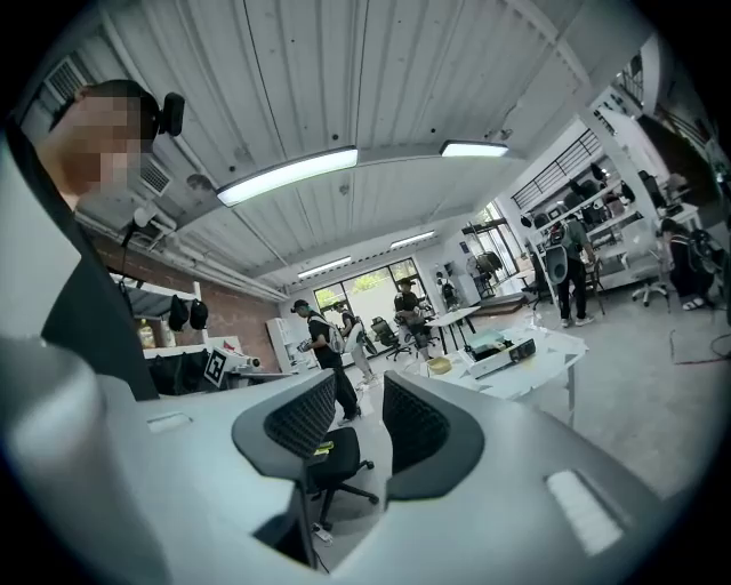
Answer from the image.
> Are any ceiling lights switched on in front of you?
Yes, several are lit.
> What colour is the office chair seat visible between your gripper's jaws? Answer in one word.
Black
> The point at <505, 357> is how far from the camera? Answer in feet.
~2.0 feet
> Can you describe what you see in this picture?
I see a wide fisheye view of a workshop-like room with several people, tables, chairs and shelves, with my gripper's two dark jaws in the foreground.
